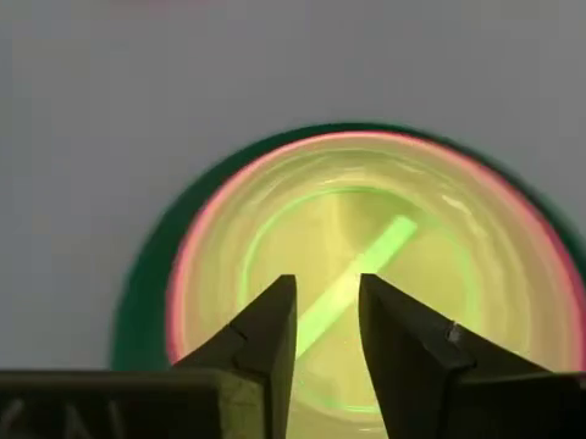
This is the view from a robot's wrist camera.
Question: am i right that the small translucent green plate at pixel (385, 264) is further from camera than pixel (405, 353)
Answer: yep

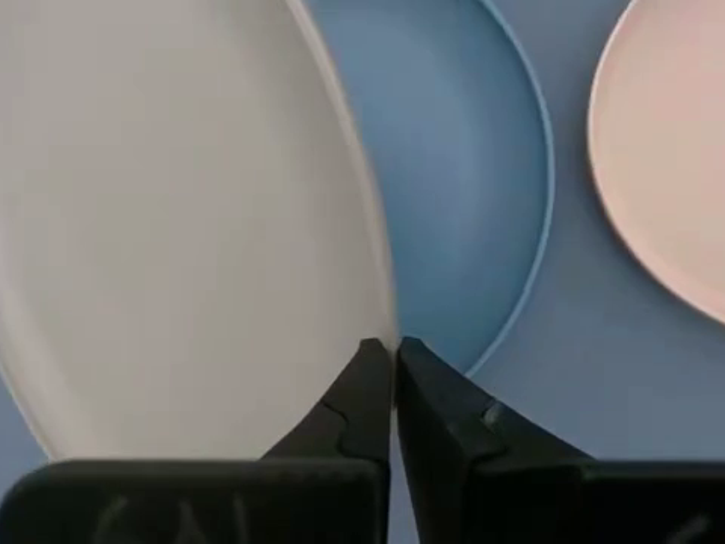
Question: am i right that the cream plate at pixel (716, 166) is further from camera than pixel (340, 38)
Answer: nope

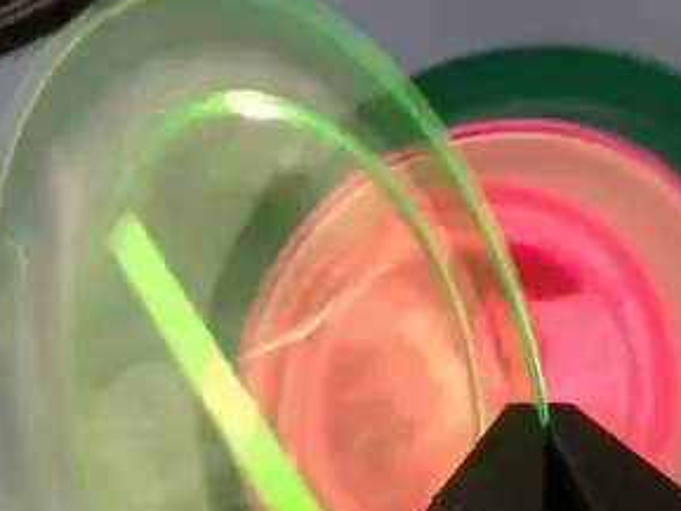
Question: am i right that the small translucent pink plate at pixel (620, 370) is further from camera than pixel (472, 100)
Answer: nope

